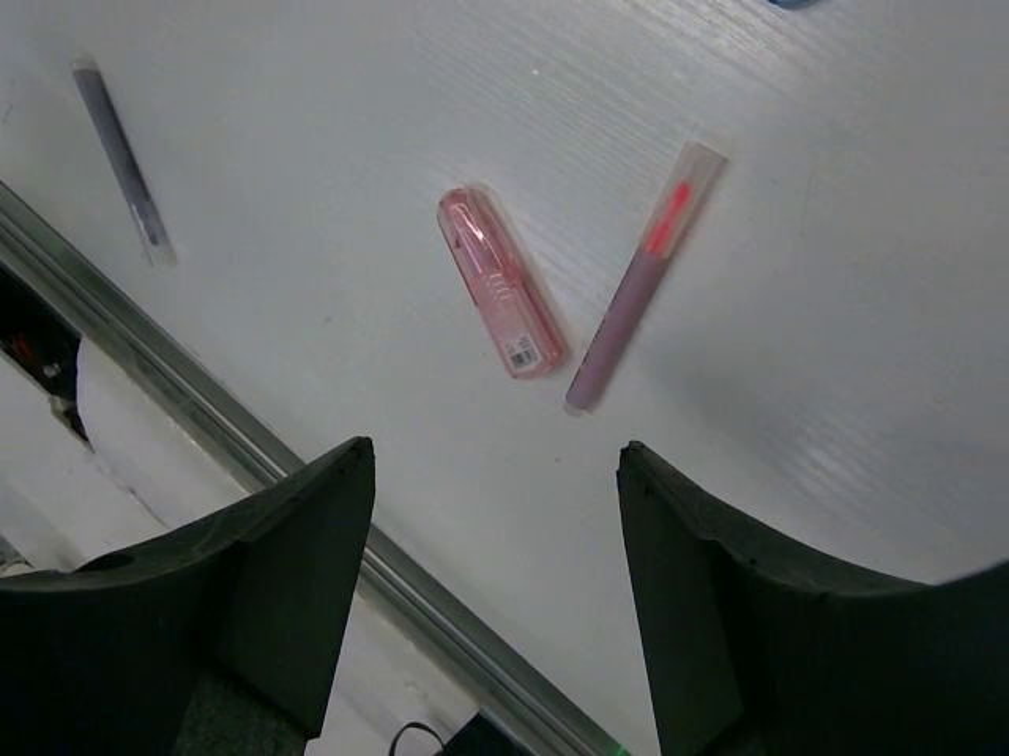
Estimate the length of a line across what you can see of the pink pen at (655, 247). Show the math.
Physical span ≈ 11.6 cm
Opposite edges: (569, 409), (709, 148)
Span in the image = √((709 − 569)² + (409 − 148)²) = 296 px
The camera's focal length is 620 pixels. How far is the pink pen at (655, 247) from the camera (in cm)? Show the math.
Depth = focal length × physical span ÷ span in the image = 620 × 11.6 ÷ 296 = 24.3 cm
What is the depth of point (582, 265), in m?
0.25
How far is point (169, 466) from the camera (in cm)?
47.7
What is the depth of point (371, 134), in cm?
27.3
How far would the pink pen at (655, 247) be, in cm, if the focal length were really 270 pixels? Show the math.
Depth = focal length × physical span ÷ span in the image = 270 × 11.6 ÷ 296 = 10.6 cm
